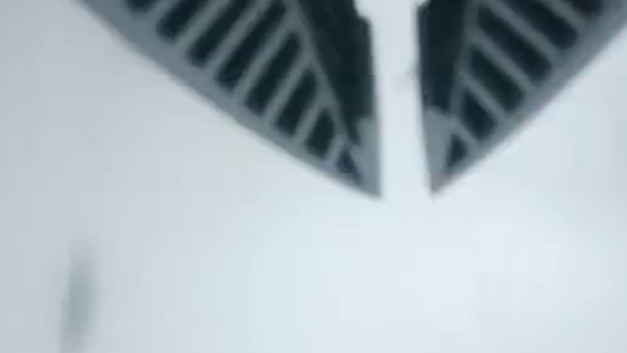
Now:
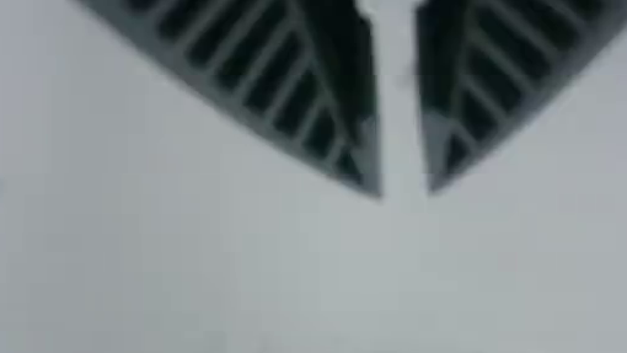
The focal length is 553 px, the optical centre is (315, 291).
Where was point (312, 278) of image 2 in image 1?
out of view
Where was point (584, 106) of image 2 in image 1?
out of view
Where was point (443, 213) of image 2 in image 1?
out of view
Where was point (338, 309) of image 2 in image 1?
out of view
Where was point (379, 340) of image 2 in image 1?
out of view
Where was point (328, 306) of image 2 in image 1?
out of view
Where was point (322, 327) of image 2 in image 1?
out of view
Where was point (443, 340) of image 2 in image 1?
out of view
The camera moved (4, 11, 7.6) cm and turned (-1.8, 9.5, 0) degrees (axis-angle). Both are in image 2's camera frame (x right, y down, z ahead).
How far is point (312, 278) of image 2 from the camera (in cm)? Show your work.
In image 1: out of view, so can't triangulate
Estimated depth ≈ 23.5 cm
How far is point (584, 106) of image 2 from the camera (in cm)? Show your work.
In image 1: out of view, so can't triangulate
Estimated depth ≈ 24.5 cm
